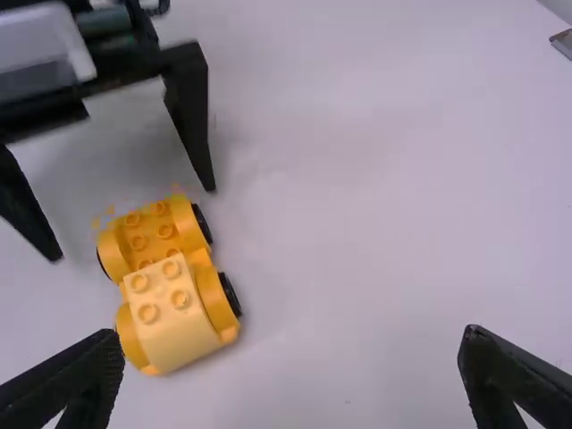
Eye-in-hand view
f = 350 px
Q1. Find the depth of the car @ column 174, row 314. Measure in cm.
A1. Roughly 16.6 cm.

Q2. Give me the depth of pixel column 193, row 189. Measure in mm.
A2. Roughly 241 mm.

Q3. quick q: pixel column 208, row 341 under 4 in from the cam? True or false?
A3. False.

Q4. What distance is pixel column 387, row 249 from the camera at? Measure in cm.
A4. Roughly 21.8 cm.

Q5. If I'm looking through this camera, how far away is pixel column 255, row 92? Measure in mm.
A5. Roughly 278 mm.

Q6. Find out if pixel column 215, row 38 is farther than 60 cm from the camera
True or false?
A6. False.

